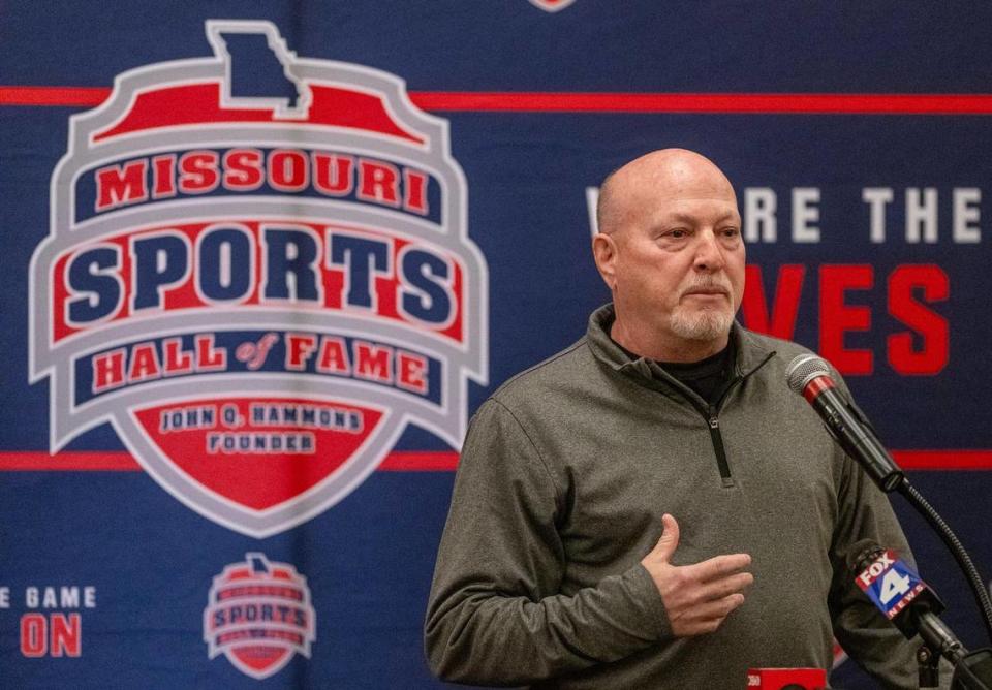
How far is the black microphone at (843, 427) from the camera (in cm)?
571.3
